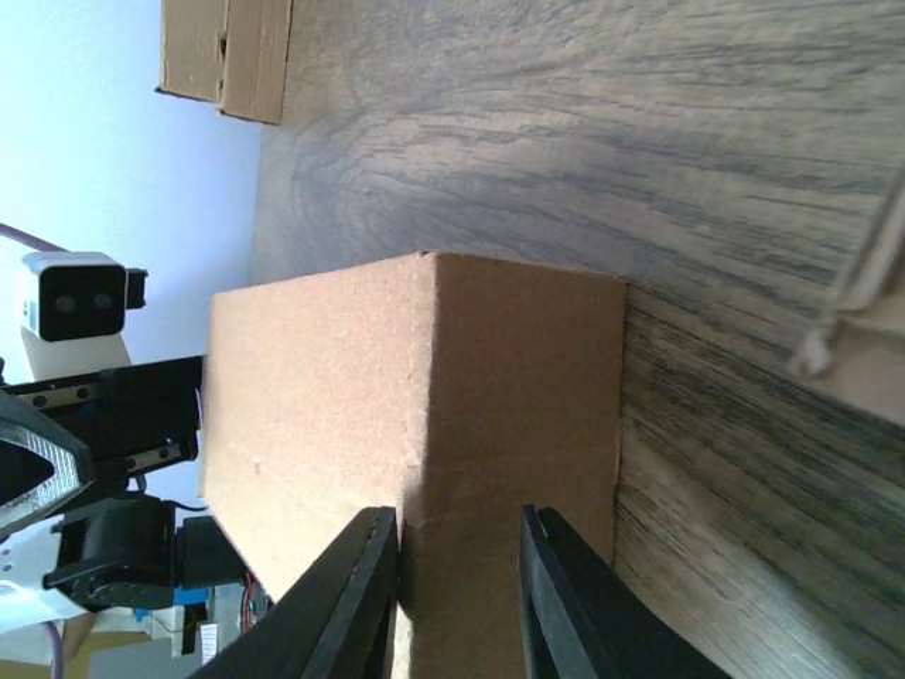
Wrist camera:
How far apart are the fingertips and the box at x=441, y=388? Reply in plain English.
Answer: Estimated at 2.7cm.
